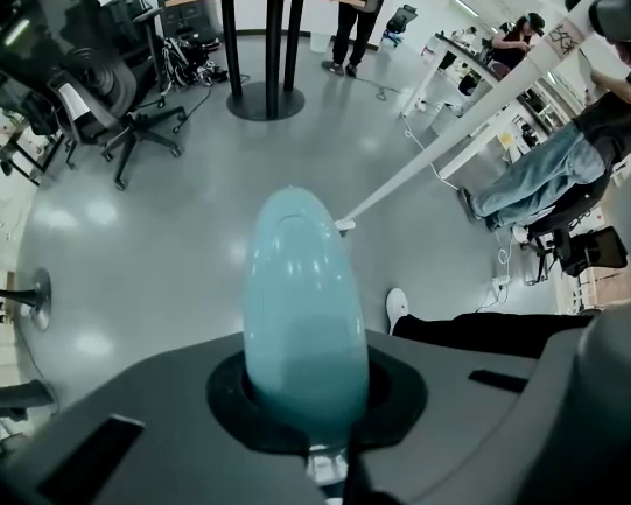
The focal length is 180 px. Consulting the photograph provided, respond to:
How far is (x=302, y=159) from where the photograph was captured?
3.042ft

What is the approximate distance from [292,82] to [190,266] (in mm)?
1487

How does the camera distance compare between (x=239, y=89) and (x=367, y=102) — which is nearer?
(x=239, y=89)

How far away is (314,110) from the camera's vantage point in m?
1.064

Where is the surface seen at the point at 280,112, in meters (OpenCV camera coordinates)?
(-0.240, -0.970, 0.995)

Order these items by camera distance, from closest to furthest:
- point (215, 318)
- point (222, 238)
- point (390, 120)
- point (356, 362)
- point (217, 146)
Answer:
point (356, 362) < point (215, 318) < point (222, 238) < point (217, 146) < point (390, 120)

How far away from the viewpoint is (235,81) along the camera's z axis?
85.4cm

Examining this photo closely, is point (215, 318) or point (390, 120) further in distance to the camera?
point (390, 120)

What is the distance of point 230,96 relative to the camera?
964 mm

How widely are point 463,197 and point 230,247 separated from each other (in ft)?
5.361

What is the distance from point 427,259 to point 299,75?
188.4cm

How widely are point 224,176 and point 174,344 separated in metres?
0.843

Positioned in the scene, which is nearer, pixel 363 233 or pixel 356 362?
pixel 356 362

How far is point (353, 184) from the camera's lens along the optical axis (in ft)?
3.109

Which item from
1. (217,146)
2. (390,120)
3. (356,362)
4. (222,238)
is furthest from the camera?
(390,120)

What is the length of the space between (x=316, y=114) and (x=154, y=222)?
4.060ft

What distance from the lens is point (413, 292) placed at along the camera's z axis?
2.836 ft

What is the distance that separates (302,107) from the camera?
1.047 metres

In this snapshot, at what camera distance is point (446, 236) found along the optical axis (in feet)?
3.289

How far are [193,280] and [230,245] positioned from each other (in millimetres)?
228

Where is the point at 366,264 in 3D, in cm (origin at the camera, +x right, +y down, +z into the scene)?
(25.1, 5.9, 84.9)

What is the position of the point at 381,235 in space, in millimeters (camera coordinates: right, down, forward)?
(353, -90, 903)

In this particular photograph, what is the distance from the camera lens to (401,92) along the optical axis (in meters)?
1.437
